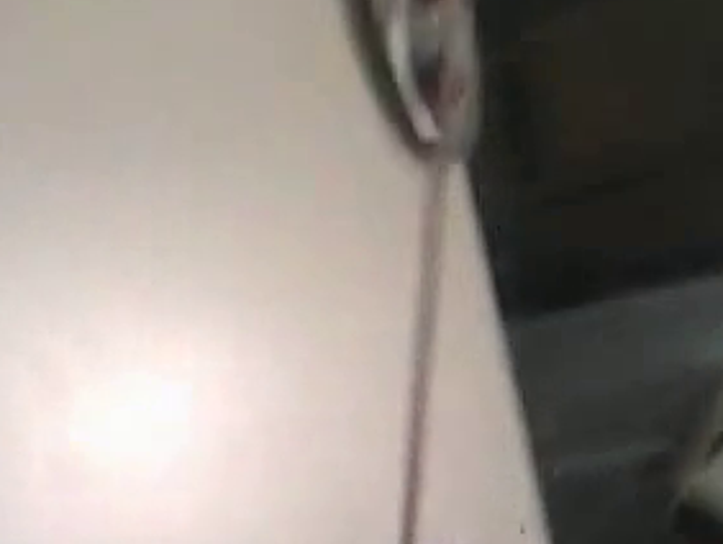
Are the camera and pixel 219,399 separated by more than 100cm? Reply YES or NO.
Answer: NO
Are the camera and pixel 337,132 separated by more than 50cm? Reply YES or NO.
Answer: YES
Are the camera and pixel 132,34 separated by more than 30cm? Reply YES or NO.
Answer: YES
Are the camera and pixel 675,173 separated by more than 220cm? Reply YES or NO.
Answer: YES
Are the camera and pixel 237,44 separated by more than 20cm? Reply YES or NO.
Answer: YES
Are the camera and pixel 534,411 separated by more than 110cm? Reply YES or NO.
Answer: YES
